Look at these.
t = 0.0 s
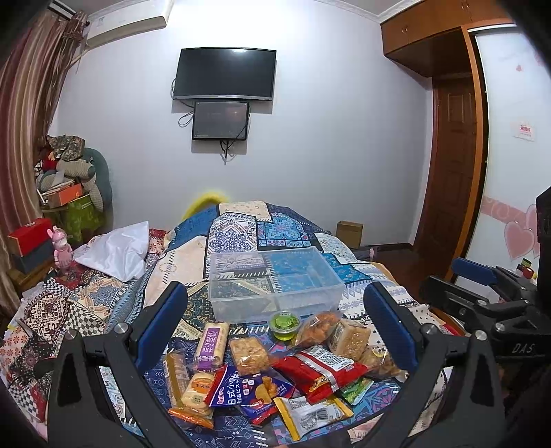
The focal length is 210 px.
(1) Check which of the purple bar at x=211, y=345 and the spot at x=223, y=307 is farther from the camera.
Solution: The spot at x=223, y=307
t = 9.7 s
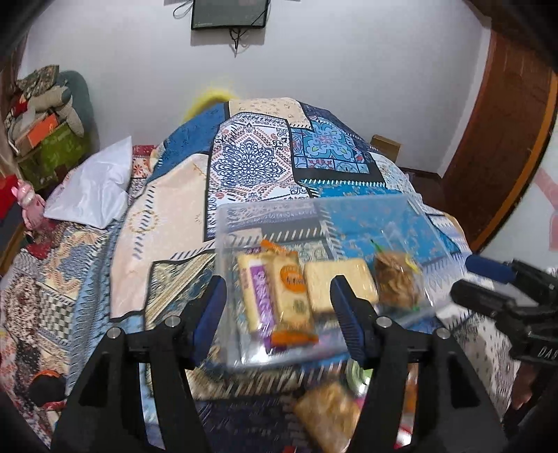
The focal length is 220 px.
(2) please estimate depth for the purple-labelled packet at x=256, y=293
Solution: 20.5cm
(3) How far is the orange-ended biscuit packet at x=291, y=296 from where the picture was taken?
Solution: 18.3cm
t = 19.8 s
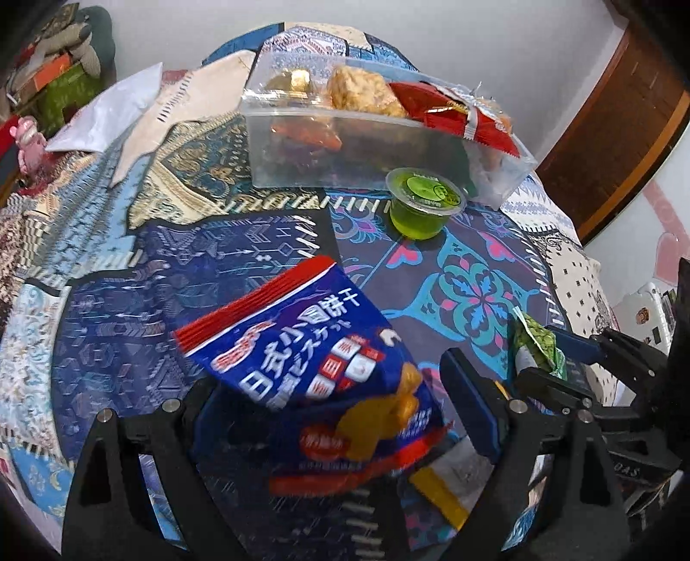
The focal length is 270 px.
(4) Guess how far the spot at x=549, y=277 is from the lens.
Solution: 19.6cm
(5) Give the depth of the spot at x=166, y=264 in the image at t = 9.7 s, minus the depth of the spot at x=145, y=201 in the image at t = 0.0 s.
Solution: -119.2cm
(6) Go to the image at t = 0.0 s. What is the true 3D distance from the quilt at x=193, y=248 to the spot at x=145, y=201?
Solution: 117.0cm
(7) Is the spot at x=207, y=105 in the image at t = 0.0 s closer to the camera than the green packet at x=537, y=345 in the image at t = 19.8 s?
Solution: No
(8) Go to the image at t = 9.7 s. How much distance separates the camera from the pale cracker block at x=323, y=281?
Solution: 20.4cm
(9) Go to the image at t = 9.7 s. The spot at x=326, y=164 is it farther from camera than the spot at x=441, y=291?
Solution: Yes
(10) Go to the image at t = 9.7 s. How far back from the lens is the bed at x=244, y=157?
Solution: 40.8cm
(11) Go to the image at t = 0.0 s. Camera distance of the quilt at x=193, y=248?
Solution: 61.5cm
